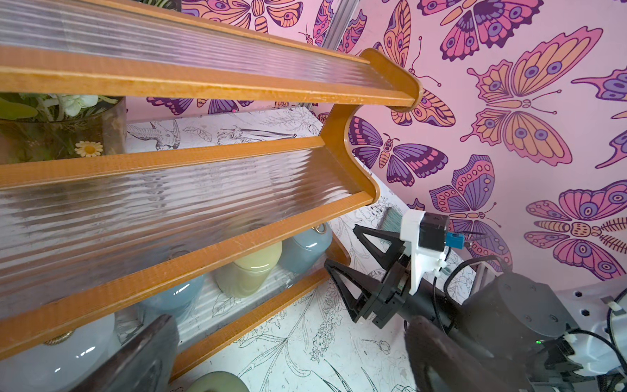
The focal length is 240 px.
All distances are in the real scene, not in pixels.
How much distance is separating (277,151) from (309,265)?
0.574 ft

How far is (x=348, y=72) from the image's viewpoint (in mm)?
268

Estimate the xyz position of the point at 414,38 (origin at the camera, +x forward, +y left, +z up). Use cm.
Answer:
(63.5, -25.7, 38.2)

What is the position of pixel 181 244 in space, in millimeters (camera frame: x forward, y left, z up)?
(204, 120, -41)

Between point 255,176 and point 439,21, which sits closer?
point 255,176

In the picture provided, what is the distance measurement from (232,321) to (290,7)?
68.1 centimetres

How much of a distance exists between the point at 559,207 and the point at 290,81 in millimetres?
674

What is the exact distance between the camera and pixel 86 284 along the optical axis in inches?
6.09

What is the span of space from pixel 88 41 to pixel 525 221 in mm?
792

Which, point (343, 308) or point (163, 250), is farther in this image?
point (343, 308)

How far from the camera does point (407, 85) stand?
30.9 centimetres

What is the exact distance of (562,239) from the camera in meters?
0.570

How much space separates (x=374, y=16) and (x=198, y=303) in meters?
0.786

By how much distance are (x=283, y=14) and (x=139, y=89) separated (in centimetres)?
62.9

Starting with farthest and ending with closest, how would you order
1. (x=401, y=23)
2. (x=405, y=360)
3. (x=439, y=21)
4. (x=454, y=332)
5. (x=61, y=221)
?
1. (x=401, y=23)
2. (x=439, y=21)
3. (x=405, y=360)
4. (x=454, y=332)
5. (x=61, y=221)

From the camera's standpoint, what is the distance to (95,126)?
0.267 meters

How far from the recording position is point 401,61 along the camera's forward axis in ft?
2.198

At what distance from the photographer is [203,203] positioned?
24.2 cm

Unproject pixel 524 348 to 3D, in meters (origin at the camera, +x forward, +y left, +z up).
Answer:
(0.239, -0.196, -0.134)

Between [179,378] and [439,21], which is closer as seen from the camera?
[179,378]

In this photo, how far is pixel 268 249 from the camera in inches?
11.59

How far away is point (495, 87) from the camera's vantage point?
1.856ft

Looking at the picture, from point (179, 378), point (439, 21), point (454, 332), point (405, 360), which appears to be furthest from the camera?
point (439, 21)
